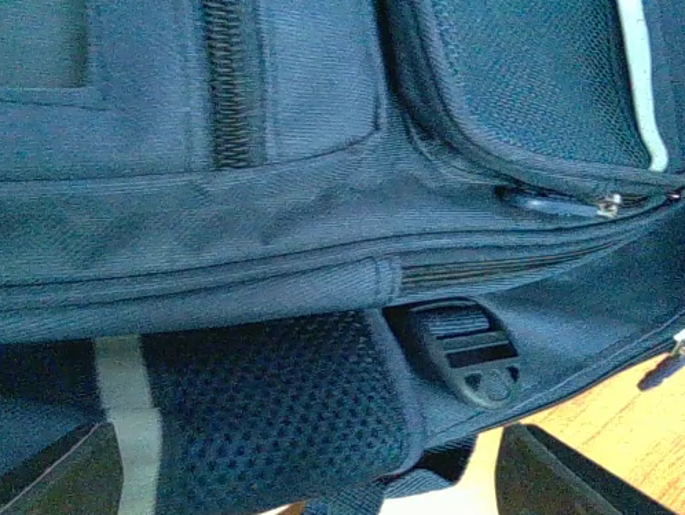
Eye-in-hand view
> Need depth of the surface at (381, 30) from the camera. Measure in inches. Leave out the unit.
5.6
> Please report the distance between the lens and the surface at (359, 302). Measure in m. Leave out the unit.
0.134
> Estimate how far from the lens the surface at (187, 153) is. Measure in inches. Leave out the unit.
4.3
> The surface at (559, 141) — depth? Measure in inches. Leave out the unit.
6.3
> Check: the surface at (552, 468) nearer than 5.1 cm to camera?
no
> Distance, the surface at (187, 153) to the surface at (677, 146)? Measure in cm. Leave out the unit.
16.9
